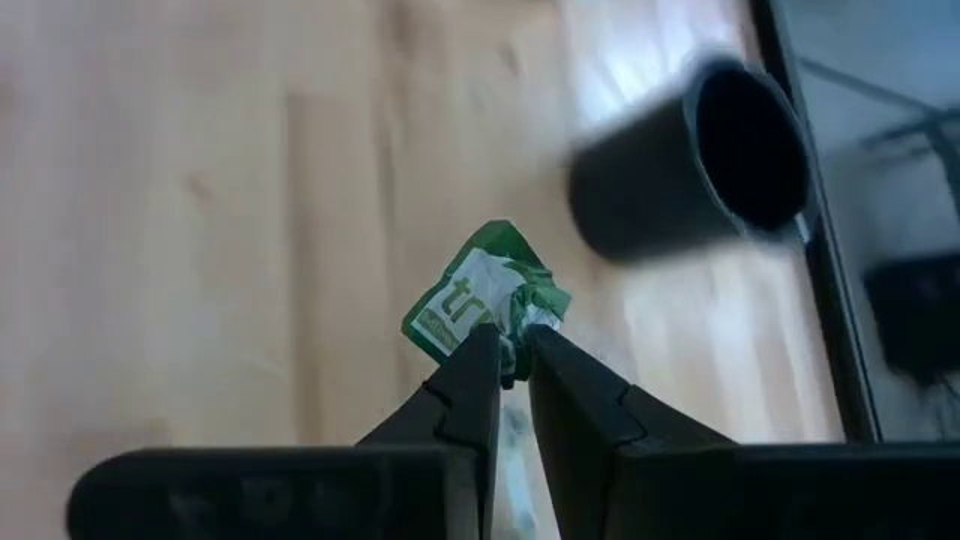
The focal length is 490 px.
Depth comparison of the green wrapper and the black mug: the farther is the black mug.
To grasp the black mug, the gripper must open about 0.072 meters.
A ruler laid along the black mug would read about 0.122 meters.
